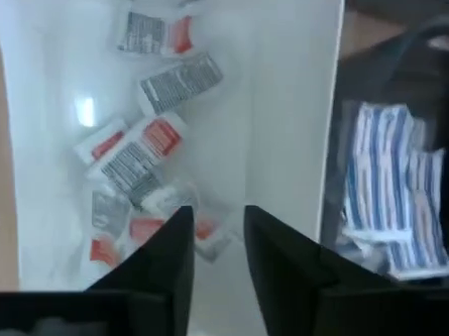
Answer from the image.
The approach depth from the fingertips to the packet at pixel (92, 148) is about 8.6 cm.
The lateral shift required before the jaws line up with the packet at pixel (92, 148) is 7.0 cm to the left.
